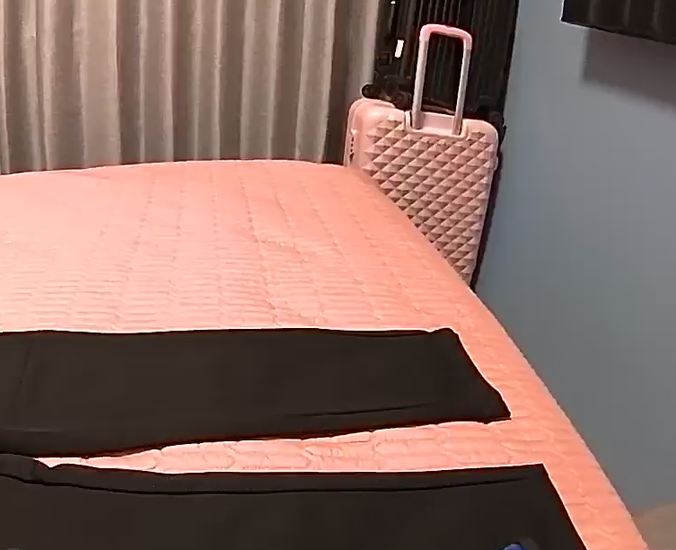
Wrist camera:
[request] Compare the surface at <329, 536> with the surface at <656, 73>: which one is closer to the camera?
A. the surface at <329, 536>
B. the surface at <656, 73>
[reply] A
[request] So how far away from us is the surface at <566, 156> in this picture?
A. 0.30 m
B. 0.65 m
C. 1.41 m
D. 0.14 m
[reply] C
[request] The surface at <83, 20> closer than 0.8 m to the lens?
A. No
B. Yes
[reply] A
[request] Nearer to camera: the surface at <348, 507>, or the surface at <309, 153>?
A. the surface at <348, 507>
B. the surface at <309, 153>
[reply] A
